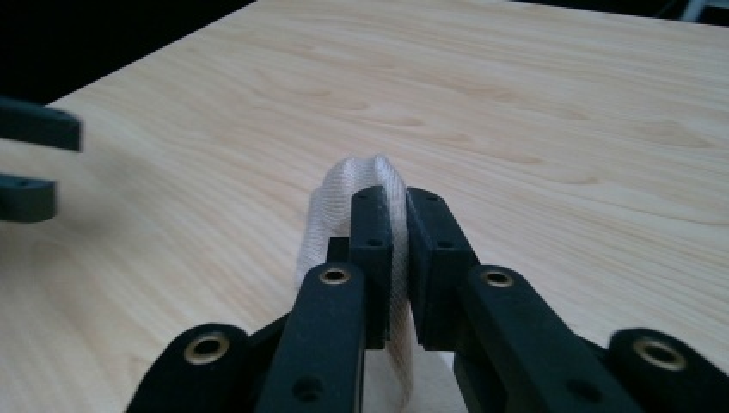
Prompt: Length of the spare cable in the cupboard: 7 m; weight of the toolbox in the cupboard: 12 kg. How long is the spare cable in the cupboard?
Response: The spare cable is 7 m long.

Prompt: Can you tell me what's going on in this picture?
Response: A dark gripper is pinching a piece of whitish fabric above a light wood-grain surface, with part of another dark gripper showing at the left edge.

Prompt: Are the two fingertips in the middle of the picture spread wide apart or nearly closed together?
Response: They are nearly closed together.

Prompt: Which is further off, pixel x=355, y=136 or pixel x=260, y=276? Answer in a sentence.
Response: Of pixel x=355, y=136 and pixel x=260, y=276, the one with the larger depth is pixel x=355, y=136.

Prompt: What's the distance from my viewpoint to the point at x=341, y=183? Answer in a sentence.
Response: The distance between the lens and the point at x=341, y=183 is 12.5 centimeters.

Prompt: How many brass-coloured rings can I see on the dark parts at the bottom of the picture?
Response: There are four brass-coloured rings.

